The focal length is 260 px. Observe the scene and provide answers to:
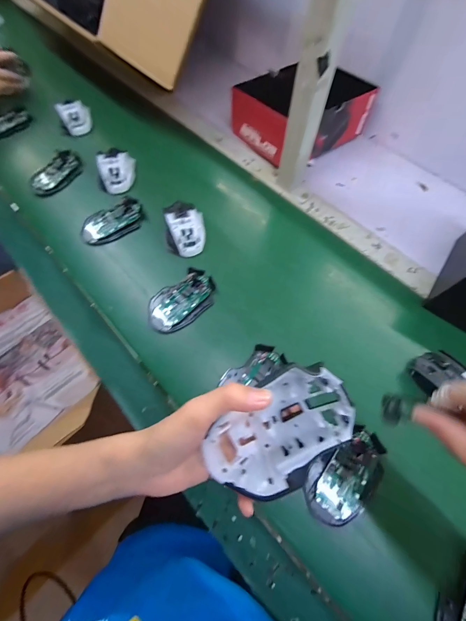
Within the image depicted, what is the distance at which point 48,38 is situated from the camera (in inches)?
29.50

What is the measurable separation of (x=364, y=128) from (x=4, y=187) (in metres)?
0.773

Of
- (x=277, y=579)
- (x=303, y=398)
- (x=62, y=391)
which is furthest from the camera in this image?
(x=62, y=391)

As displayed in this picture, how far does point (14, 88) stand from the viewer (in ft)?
2.008

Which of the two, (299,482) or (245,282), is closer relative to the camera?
(299,482)

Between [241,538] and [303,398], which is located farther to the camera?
[241,538]

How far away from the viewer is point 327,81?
0.371 m

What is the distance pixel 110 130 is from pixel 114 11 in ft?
0.626

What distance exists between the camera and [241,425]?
0.691 feet

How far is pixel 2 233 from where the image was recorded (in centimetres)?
48.0

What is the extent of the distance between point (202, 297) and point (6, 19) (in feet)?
3.699

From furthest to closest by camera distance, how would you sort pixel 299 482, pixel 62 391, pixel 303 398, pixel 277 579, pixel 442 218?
pixel 62 391 → pixel 442 218 → pixel 277 579 → pixel 303 398 → pixel 299 482

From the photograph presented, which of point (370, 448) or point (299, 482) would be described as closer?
point (299, 482)

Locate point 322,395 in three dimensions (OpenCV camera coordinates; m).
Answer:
(0.073, 0.069, 0.213)

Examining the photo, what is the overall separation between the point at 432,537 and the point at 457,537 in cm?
2.5

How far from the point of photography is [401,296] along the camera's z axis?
0.429m

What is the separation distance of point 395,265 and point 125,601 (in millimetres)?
549

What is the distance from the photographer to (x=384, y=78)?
54.0 cm

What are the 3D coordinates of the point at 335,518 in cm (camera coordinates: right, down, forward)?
(11.6, 23.7, 29.7)

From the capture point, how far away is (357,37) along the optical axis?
47.7 cm

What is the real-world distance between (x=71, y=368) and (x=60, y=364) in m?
0.028

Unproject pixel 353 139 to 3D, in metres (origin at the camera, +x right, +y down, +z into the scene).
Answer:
(0.280, -0.397, 0.607)

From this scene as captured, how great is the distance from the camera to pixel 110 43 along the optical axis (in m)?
0.505
